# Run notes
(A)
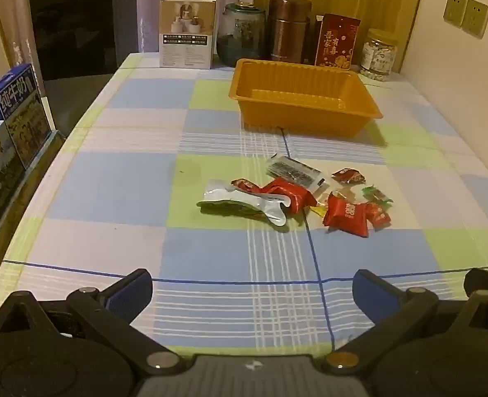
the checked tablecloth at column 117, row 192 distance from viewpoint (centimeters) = 39.9
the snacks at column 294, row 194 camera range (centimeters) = 38.6
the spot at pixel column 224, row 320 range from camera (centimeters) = 28.7
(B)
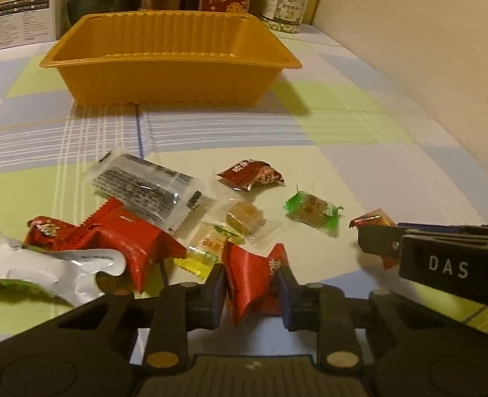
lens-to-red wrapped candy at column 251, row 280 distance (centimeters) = 14.5
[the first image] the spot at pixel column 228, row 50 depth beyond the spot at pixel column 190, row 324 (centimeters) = 44.3
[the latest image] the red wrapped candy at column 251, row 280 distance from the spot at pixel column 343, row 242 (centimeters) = 11.2
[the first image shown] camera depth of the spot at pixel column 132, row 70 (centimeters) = 70.1
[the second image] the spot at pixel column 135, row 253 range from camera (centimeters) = 16.0
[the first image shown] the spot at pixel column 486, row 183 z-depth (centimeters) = 48.6
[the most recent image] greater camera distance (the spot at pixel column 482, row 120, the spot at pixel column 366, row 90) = spot at pixel column 366, row 90
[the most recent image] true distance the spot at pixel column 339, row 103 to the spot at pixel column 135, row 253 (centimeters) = 35.0
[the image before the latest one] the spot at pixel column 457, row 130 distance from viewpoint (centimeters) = 62.8
